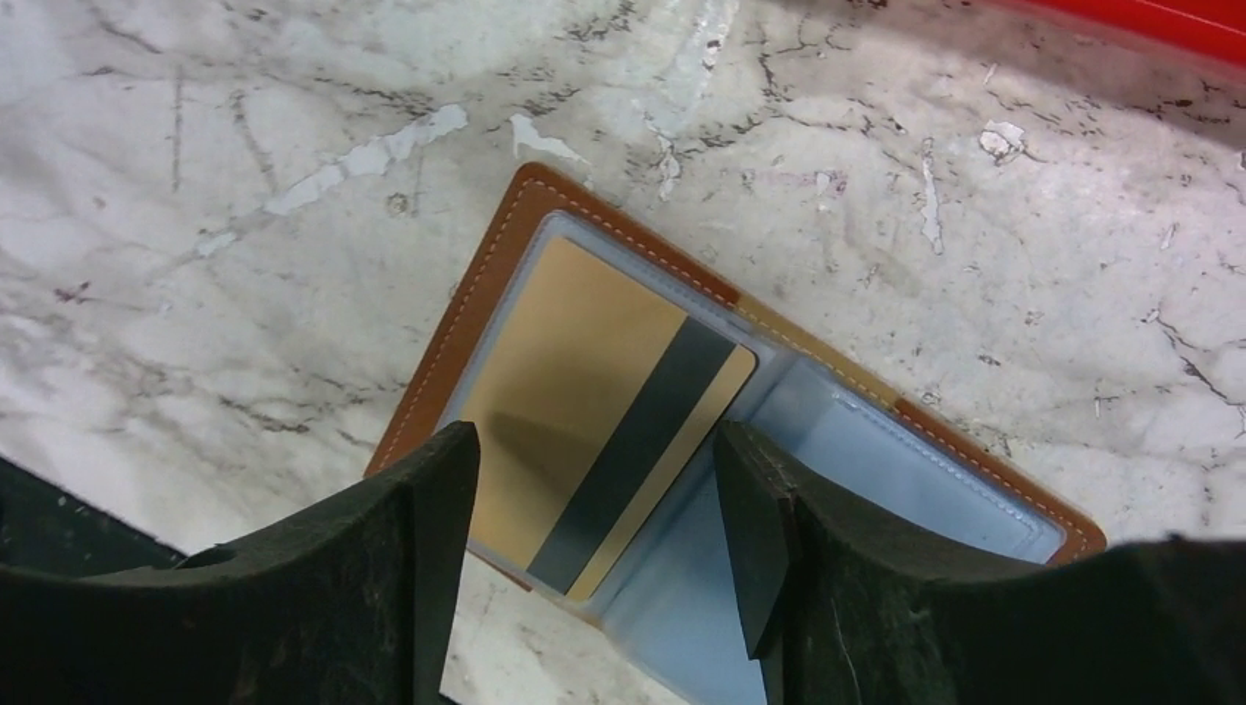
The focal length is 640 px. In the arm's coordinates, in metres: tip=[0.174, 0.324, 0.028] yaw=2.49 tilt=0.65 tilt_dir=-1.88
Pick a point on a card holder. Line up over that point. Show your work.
Card holder: pixel (603, 348)
Going straight down, the gripper lands at: (604, 427)
Offset right in the picture ≈ 0.000 m
Offset up in the picture ≈ 0.019 m
Picture right, in the arm's axes = (cos(yaw), sin(yaw)) = (cos(2.49), sin(2.49)) = (-0.795, 0.606)
Picture up, in the arm's axes = (-sin(yaw), cos(yaw)) = (-0.606, -0.795)
Move = offset right · picture right + offset up · picture up = 0.000 · (-0.795, 0.606) + 0.019 · (-0.606, -0.795) = (-0.012, -0.015) m
Goal = tip + move = (0.174, 0.324) + (-0.012, -0.015) = (0.162, 0.309) m
Length of the move = √((-0.012)² + (-0.015)²) = 0.019 m
Lined up to begin with (within 0.02 m)? 0.019 < 0.02, so yes
